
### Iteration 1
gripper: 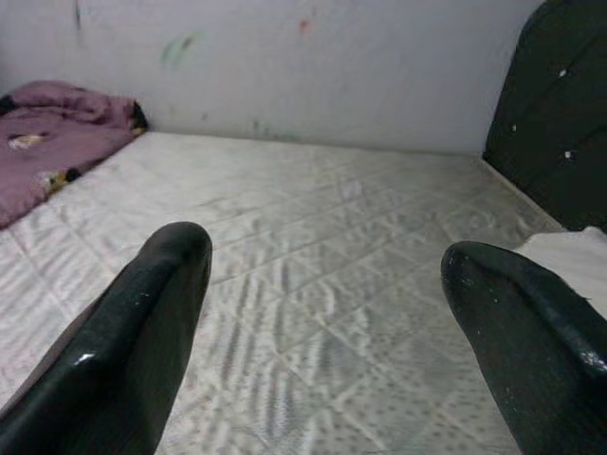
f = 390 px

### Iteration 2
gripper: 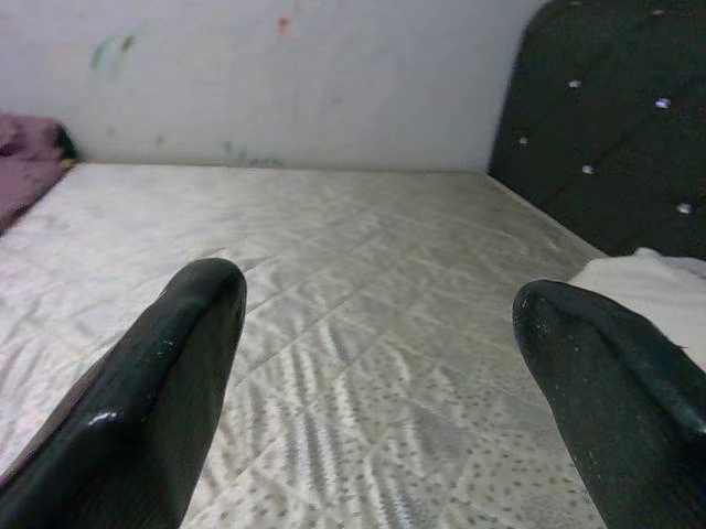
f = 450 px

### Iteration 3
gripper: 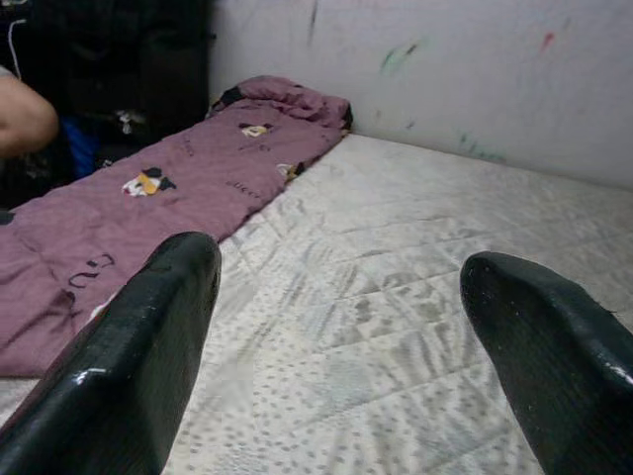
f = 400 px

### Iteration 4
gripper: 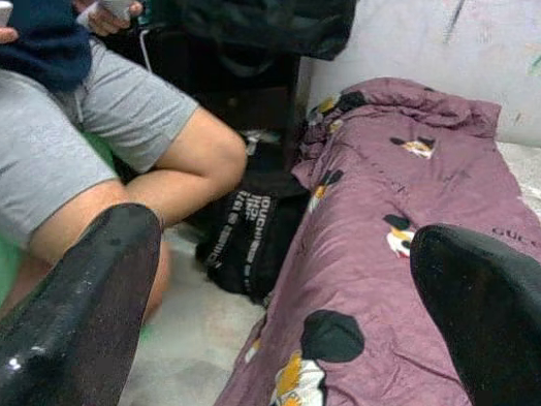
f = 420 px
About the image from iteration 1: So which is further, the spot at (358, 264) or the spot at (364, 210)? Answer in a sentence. The more distant is the spot at (364, 210).
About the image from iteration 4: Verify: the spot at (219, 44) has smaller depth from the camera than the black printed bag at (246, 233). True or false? True
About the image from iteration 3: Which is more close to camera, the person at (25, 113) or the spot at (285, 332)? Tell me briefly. The spot at (285, 332), I think.
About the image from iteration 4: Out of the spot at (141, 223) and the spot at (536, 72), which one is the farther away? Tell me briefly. Looks like the spot at (536, 72).
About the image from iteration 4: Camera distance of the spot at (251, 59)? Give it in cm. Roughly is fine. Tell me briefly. Depth: 102 cm.
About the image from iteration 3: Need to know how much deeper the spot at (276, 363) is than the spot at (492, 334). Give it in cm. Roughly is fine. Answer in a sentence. I'd say 46 cm.
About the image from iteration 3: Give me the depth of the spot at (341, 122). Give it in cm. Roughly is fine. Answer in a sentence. Its depth is about 136 cm.
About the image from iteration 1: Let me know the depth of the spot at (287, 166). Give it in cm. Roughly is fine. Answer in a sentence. I'd estimate 120 cm.
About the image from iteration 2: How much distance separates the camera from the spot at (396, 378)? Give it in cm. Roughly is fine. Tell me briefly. Somewhere near 63 cm.
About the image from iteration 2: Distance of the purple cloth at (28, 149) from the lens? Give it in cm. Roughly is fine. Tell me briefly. 106 cm from the camera.
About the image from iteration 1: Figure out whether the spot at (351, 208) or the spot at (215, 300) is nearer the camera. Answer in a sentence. That's the spot at (215, 300).
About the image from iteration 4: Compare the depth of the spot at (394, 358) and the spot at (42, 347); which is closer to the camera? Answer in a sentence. I'd say the spot at (42, 347).
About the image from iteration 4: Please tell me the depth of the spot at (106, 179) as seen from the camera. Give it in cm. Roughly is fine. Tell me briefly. About 55 cm from the camera.
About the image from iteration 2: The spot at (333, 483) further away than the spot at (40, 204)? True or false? False
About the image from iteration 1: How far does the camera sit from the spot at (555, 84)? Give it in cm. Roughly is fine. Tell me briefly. 105 cm, roughly.
